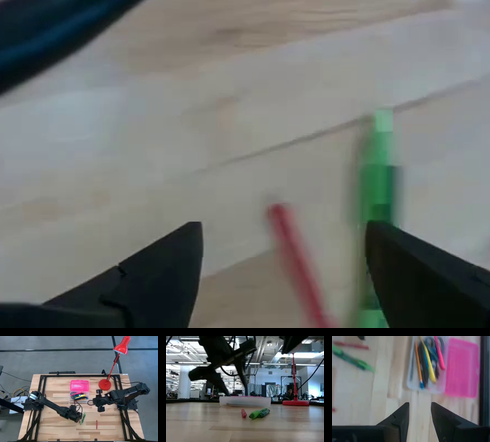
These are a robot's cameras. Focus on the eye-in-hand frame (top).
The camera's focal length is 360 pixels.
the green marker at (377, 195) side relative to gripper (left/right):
right
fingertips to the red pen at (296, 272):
0.9 centimeters right / 4.4 centimeters down / 4.5 centimeters forward
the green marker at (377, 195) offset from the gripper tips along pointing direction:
6.7 centimeters
